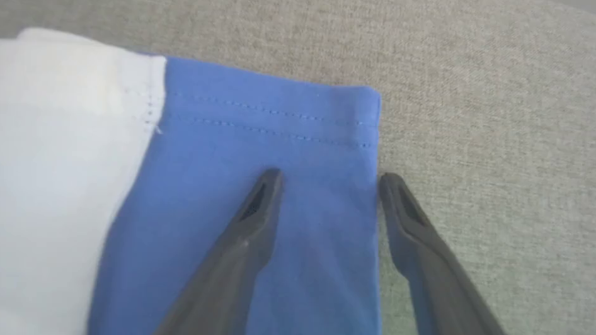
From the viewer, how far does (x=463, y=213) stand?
10.2 centimetres

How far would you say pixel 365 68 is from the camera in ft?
0.36

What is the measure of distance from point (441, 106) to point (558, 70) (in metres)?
0.06

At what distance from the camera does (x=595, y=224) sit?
10.5 cm

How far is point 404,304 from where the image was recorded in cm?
9.3

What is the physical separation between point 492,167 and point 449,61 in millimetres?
42

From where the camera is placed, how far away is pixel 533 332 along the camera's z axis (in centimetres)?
9.9

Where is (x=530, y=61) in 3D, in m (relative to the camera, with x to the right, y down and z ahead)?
(0.094, -0.043, 0.116)

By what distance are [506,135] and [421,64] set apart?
40 mm

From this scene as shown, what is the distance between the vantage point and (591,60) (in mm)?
120

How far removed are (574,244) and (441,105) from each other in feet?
0.22

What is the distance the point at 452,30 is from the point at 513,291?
3.85 inches

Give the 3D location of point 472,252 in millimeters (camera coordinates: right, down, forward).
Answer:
(57, 28, 100)

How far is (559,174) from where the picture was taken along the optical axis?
0.11 metres

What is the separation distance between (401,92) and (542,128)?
0.06 metres

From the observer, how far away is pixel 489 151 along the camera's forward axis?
10.6cm

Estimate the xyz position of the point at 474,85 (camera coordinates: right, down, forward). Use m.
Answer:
(0.066, -0.030, 0.111)

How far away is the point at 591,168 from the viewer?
10.8 centimetres
